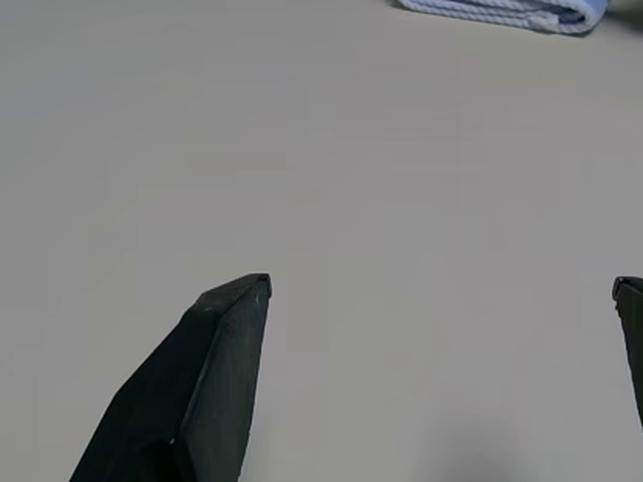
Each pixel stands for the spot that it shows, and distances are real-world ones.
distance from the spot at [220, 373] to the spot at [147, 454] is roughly 0.8 inches
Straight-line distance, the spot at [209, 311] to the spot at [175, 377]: 0.7 inches.
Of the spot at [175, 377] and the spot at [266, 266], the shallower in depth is the spot at [175, 377].
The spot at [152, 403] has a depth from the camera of 3.3 inches.
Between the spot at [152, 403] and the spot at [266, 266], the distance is 7.7 inches.
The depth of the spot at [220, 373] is 3.8 inches.
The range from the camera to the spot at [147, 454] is 3.0 inches.
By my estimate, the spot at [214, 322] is 4.0 inches from the camera.
